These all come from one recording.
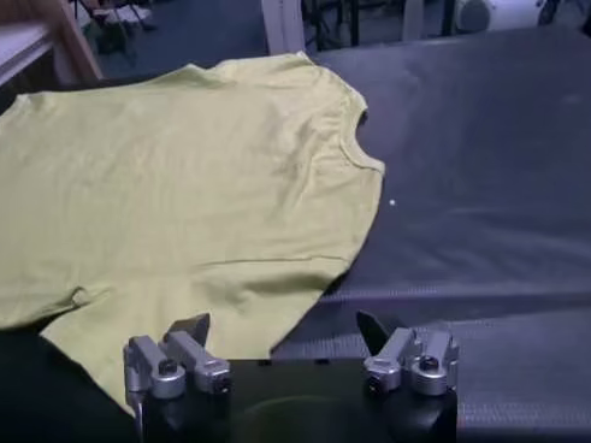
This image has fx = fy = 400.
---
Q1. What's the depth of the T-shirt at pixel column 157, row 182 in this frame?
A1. 42.1 centimeters.

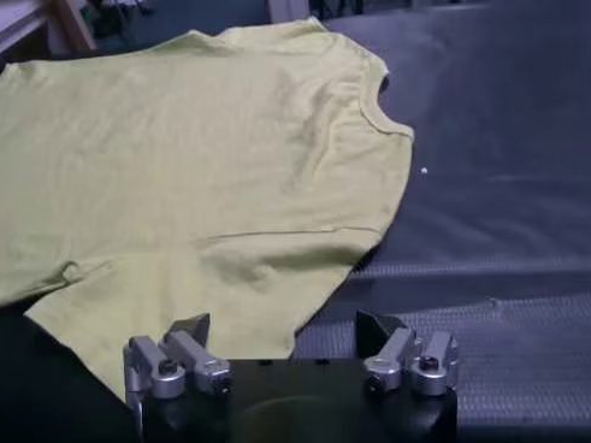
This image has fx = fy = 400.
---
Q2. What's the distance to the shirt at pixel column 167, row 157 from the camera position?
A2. 38.2 centimeters.

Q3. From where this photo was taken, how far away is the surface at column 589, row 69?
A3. 41.8 centimeters.

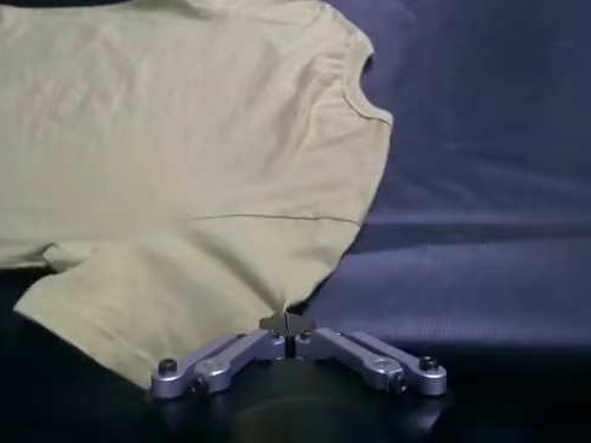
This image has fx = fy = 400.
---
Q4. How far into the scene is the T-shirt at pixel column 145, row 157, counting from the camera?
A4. 34.0 centimeters.

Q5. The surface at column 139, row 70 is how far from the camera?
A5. 43.4 centimeters.

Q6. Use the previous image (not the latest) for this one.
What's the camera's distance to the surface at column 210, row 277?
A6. 26.8 centimeters.

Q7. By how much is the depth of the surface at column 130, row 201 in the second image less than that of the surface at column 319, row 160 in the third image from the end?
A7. 7.5 centimeters.

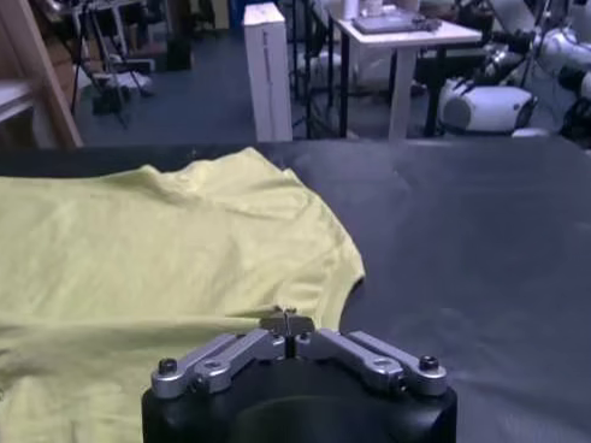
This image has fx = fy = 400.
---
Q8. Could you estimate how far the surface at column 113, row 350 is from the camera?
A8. 27.2 centimeters.

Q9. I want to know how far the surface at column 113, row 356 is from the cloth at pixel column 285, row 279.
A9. 14.4 centimeters.

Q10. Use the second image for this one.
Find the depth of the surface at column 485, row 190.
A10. 30.7 centimeters.

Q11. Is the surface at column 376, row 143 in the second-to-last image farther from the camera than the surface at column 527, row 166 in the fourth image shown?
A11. No.

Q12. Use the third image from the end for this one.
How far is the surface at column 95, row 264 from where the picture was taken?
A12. 28.6 centimeters.

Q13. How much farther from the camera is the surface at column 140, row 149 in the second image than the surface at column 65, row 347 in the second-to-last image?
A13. 15.9 centimeters.

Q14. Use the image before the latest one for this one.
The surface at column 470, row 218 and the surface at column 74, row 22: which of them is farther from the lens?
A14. The surface at column 74, row 22.

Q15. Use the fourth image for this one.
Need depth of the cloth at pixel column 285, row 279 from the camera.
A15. 33.4 centimeters.

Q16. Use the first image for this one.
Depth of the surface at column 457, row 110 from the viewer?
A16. 46.7 centimeters.

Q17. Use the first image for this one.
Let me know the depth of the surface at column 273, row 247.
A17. 33.1 centimeters.

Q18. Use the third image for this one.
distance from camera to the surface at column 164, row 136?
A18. 35.7 centimeters.

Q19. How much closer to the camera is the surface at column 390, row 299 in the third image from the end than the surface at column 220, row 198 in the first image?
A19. 14.3 centimeters.

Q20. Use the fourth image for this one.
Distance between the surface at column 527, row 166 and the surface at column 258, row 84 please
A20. 85.1 centimeters.

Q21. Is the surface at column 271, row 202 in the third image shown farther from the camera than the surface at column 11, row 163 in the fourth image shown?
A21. No.

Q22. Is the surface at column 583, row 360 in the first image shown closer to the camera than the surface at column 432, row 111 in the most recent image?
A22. Yes.

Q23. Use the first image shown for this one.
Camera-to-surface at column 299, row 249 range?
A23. 32.6 centimeters.

